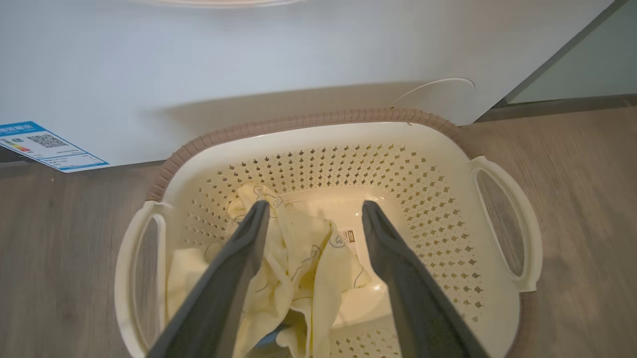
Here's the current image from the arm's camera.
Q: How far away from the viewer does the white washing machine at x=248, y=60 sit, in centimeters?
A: 19.8
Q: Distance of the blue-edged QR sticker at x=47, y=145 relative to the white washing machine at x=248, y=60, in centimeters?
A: 26.6
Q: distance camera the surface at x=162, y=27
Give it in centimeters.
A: 15.8
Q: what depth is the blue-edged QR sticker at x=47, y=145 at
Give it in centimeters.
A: 26.2
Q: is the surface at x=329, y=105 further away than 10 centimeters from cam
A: Yes
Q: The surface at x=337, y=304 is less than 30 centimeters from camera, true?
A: Yes
